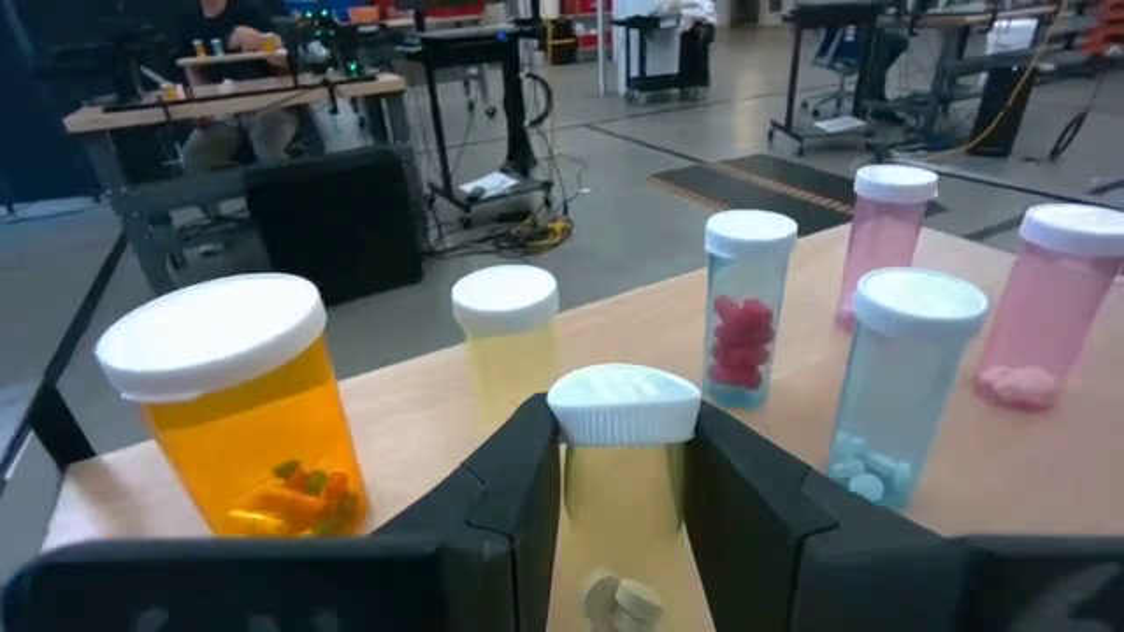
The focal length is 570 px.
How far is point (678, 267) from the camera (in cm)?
255.7
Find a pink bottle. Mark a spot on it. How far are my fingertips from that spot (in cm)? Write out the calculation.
Where the fingertips would meet: at (619, 420), depth: about 11.0 cm
Pink bottle: at (1072, 255), depth: about 15.9 cm
Forward = object depth - fingertip depth = 15.9 - 11.0 = 4.9 cm
Right of the fingertips: about 13.3 cm
Down from the fingertips: about -3.8 cm
Total distance = sqrt(forward^2 + right^2 + down^2) = sqrt(4.9^2 + 13.3^2 + (-3.8)^2) = 14.7 cm
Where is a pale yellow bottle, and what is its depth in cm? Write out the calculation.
Position in the image: (504, 297)
Opposite edges: (470, 355), (553, 334)
Apparent size = sqrt((553 - 470)^2 + (355 - 334)^2) = 86 px
Real size: about 2.2 cm
Distance from the camera = focal length * real size / apparent size = 570 * 2.2 / 86 = 14.6 cm
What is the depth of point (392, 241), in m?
2.470
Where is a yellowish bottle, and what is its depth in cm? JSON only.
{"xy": [213, 353], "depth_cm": 11.5}
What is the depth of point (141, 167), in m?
2.454
